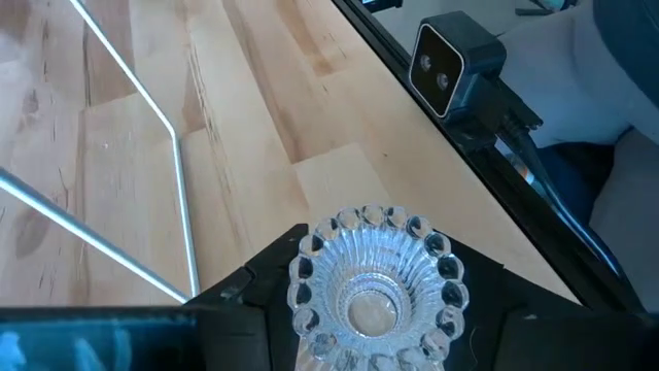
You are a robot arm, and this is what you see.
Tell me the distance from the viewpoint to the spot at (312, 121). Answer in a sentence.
The distance from the camera to the spot at (312, 121) is 22.9 centimeters.
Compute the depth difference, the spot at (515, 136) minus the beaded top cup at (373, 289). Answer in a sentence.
Relative to the camera, the spot at (515, 136) is deeper than the beaded top cup at (373, 289) by 9.2 centimeters.
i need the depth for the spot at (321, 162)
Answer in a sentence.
The picture puts the spot at (321, 162) at a depth of 20.9 centimeters.
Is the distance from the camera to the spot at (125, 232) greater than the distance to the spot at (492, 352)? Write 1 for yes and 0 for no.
1
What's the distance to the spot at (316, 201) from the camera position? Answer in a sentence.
The spot at (316, 201) appears at a camera distance of 19.4 centimeters.
